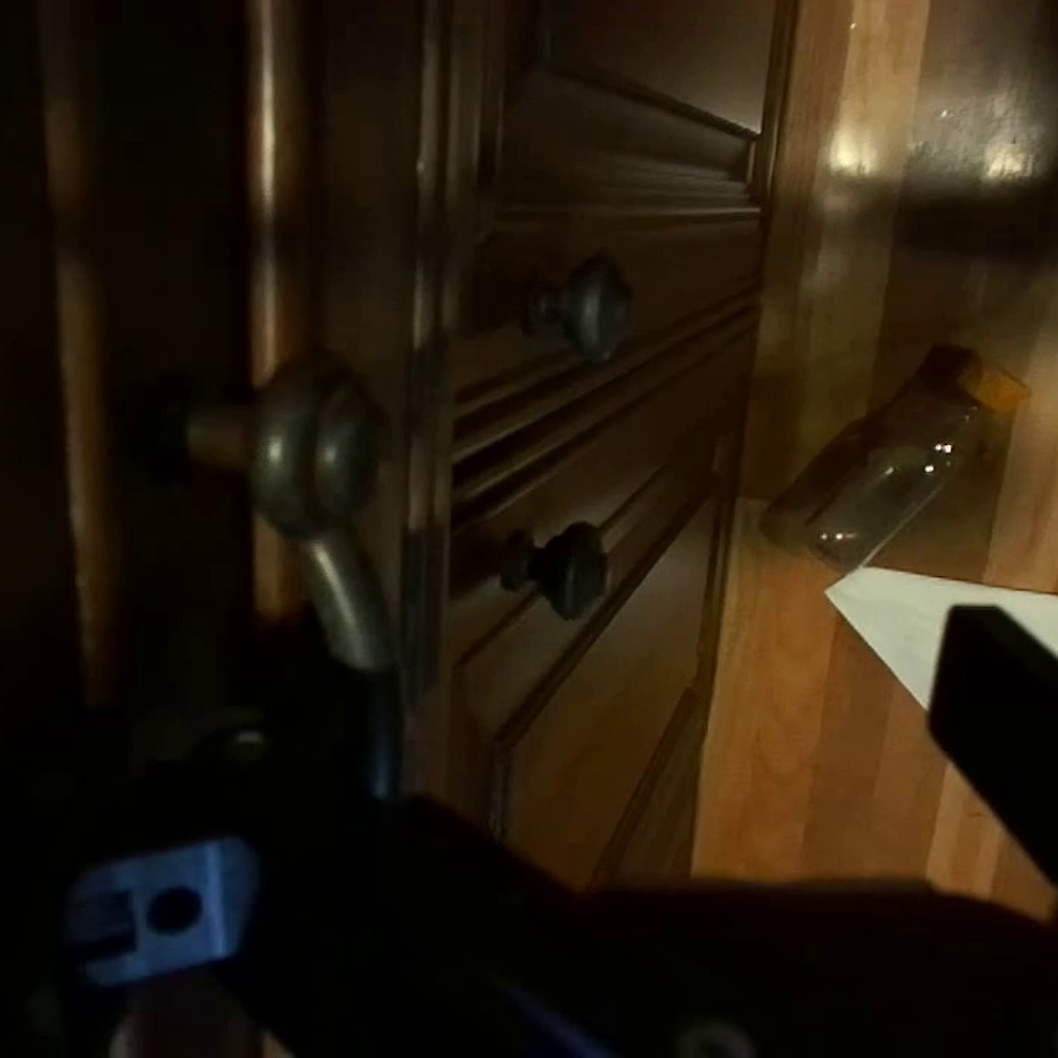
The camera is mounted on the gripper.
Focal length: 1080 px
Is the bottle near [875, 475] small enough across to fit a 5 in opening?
Yes.
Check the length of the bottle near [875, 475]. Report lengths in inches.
Around 7.8 in.
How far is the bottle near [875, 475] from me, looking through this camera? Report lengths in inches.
Around 33.2 in.
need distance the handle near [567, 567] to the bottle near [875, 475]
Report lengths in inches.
Around 24.0 in.
